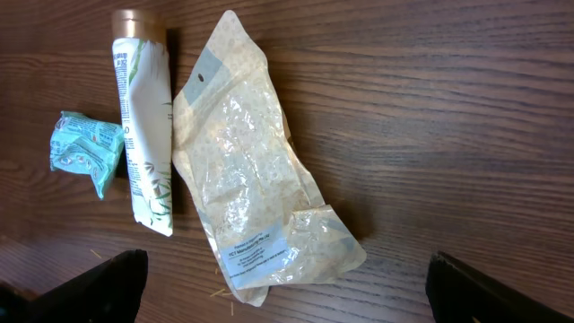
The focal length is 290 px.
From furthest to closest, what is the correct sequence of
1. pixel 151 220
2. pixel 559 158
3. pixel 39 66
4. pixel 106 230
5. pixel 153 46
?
pixel 39 66, pixel 106 230, pixel 151 220, pixel 153 46, pixel 559 158

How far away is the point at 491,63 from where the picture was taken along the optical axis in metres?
0.20

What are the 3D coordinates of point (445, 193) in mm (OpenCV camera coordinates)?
(116, 24, 209)

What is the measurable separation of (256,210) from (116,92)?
243mm

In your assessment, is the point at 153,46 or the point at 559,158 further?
the point at 153,46

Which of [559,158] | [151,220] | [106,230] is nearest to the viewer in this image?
[559,158]

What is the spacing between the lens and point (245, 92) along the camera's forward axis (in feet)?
0.76

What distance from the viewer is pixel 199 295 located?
0.30 metres

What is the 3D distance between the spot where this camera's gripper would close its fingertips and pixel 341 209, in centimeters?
15.3

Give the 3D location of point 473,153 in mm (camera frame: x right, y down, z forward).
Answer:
(132, -4, 201)

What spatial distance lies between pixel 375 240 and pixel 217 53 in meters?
0.20

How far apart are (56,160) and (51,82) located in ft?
0.43

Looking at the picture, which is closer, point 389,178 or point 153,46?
point 389,178

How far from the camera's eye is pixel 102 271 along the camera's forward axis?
75 mm

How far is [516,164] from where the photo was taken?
0.19 meters

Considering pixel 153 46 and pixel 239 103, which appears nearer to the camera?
pixel 239 103

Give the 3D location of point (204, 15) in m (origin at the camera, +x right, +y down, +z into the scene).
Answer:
(-0.081, -0.145, 0.290)

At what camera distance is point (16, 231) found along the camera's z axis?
44.3 cm

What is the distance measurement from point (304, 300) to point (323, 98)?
0.18 metres

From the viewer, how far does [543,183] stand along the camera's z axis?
0.19 metres

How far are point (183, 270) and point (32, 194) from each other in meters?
0.29

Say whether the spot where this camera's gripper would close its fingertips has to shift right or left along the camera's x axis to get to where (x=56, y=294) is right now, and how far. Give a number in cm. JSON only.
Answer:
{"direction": "left", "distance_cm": 5.0}

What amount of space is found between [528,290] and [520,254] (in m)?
0.02

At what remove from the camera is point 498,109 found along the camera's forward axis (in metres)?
0.20

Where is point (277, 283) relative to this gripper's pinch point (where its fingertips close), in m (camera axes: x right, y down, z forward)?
(-0.005, 0.054, 0.115)

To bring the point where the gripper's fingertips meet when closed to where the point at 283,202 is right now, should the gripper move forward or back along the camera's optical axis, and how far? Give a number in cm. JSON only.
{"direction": "forward", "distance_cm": 12.6}

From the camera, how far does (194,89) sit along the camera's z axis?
0.910ft
